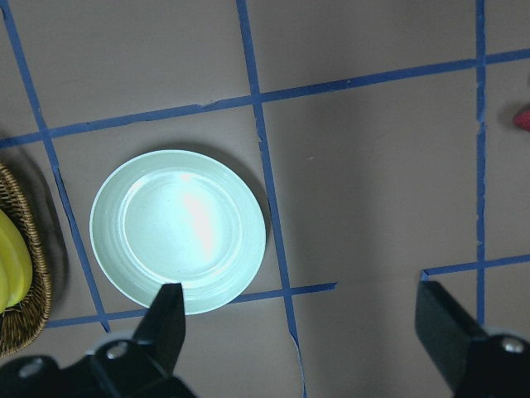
Give the along-axis distance from the fingertip plane to the plate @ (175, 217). No need to be exact. -> 0.28 m.
The plate sits on which side of the fingers, left or right? -> Left.
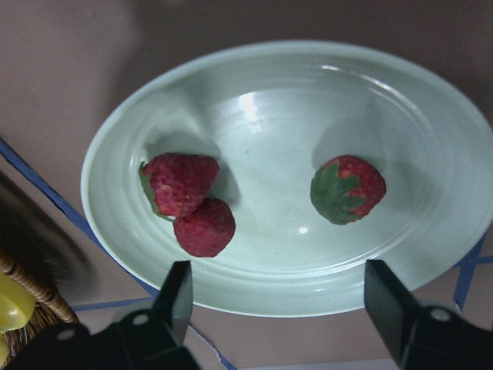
The strawberry @ (348, 186) sits on which side of the fingers, left or right? -> Right.
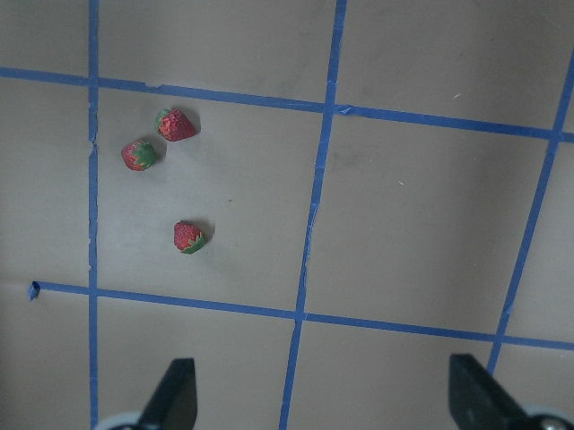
The strawberry @ (174, 125) sits on which side of the fingers, left or right? -> Left.
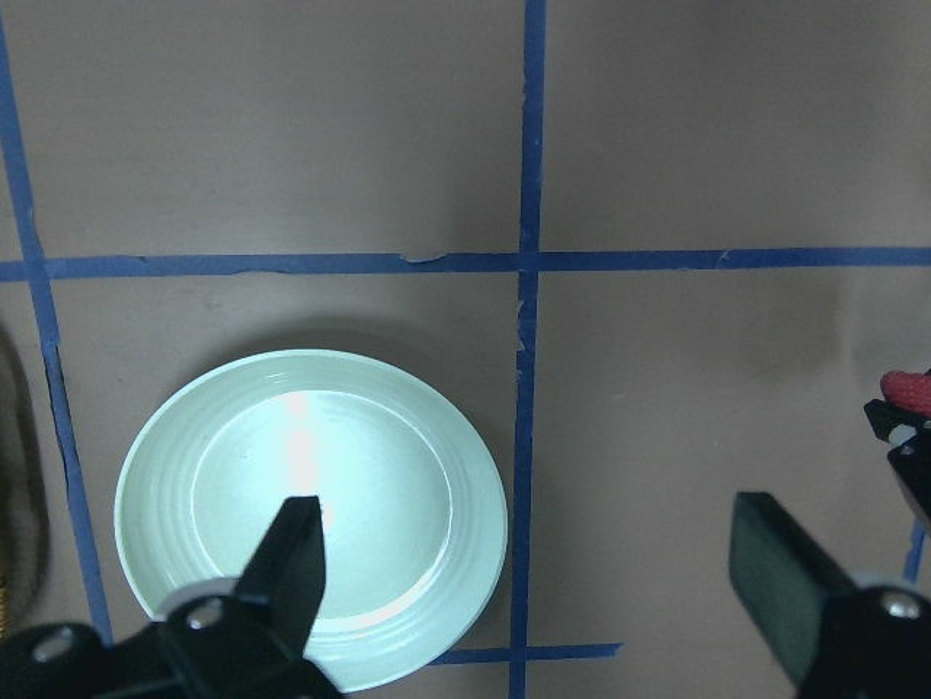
The plate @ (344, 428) sits on which side of the fingers, left or right? -> Left.
